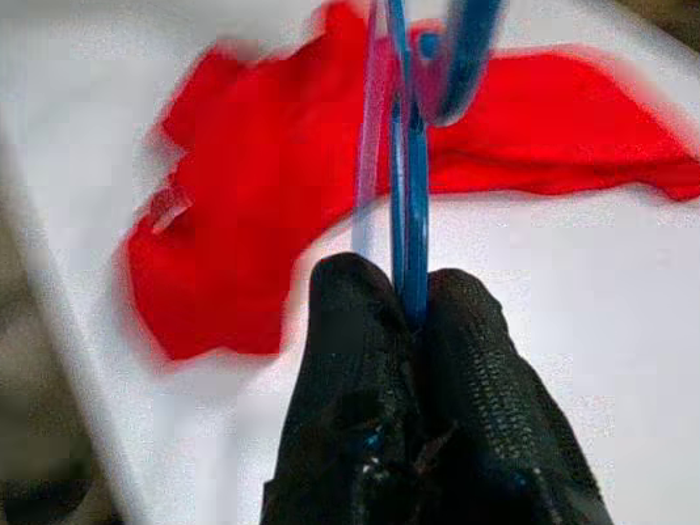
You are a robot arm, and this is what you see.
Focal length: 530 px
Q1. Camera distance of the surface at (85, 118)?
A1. 33.5 centimetres

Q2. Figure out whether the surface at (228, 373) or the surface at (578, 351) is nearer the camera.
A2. the surface at (228, 373)

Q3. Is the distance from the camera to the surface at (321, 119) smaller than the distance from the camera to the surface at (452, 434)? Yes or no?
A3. no

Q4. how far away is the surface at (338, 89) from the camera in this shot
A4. 33.4 centimetres

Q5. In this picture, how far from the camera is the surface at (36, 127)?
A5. 32.4 centimetres

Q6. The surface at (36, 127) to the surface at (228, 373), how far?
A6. 20.6 centimetres

